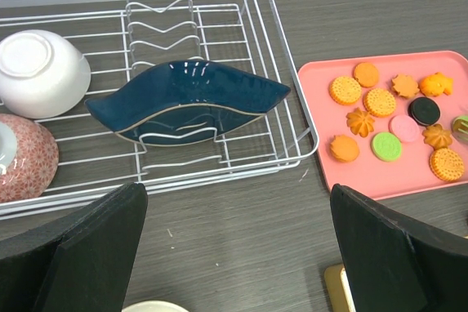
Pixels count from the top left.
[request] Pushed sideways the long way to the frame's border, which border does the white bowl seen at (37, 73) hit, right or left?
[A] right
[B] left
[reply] A
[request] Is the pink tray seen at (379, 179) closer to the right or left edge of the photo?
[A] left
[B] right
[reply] B
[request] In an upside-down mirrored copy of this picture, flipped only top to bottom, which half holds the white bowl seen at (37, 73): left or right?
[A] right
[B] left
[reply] B
